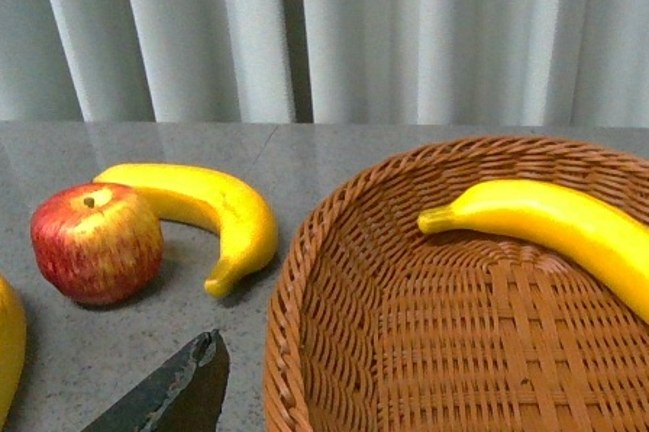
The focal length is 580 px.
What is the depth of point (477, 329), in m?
0.321
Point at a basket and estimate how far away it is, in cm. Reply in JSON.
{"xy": [468, 397], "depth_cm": 27.9}
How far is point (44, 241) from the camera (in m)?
0.327
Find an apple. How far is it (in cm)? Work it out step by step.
Location: (97, 238)
Opposite edges: (84, 185), (113, 302)
Apparent span = sqrt((113 - 84)^2 + (302 - 185)^2) = 121 px
Actual span ≈ 7.4 cm
Distance = focal length * actual span / apparent span = 580 * 7.4 / 121 = 35.5 cm
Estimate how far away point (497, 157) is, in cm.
40.7
